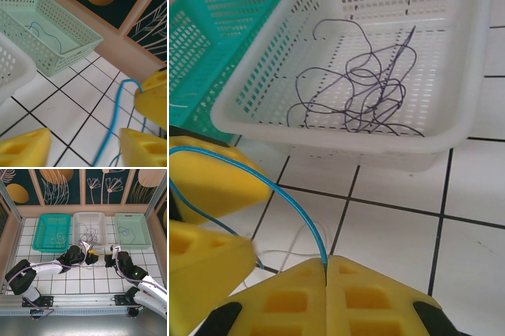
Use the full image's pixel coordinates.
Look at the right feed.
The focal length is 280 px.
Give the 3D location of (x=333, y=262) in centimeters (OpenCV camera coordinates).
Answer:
(-0.1, 2.9, 8.4)

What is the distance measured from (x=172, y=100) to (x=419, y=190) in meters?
0.486

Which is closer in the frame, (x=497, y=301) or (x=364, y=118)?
(x=497, y=301)

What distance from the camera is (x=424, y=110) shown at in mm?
355

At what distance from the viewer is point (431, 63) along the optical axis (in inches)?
15.59

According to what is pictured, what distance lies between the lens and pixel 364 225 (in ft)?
0.980

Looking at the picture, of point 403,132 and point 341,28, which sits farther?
point 341,28

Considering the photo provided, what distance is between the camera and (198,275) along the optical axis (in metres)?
0.089

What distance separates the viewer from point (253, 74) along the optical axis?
34.2 centimetres

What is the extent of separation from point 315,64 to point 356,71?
7.2 centimetres

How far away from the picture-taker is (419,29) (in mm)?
442

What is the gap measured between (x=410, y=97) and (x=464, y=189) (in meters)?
0.144

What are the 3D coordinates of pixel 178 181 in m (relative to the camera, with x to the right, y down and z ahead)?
(-0.088, 0.007, 0.148)

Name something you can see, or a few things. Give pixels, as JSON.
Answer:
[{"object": "thin blue cable", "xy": [246, 170]}, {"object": "pale whitish cable", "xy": [290, 252]}]

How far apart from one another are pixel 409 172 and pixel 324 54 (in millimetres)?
265

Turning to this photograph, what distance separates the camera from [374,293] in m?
0.071

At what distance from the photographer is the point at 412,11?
447 millimetres

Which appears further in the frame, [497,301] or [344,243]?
[344,243]
